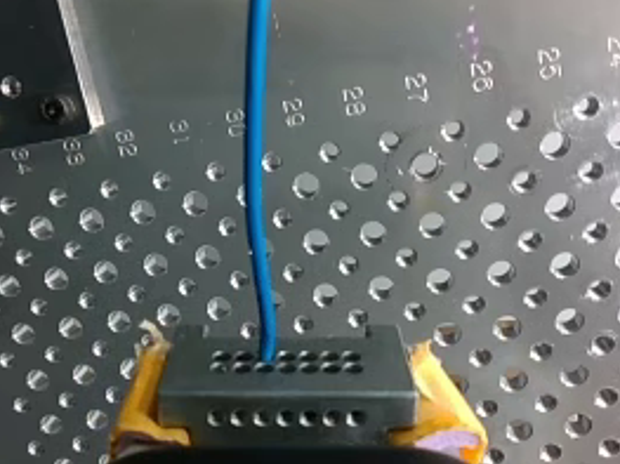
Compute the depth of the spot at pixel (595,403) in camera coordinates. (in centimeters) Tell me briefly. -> Looks like 25.2cm.
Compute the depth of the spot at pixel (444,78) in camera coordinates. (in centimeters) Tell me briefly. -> Looks like 22.9cm.
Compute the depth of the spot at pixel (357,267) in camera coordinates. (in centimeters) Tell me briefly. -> Looks like 25.0cm.
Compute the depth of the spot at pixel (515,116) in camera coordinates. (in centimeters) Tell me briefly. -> Looks like 23.1cm.
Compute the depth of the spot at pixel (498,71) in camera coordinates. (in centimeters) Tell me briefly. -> Looks like 22.7cm.
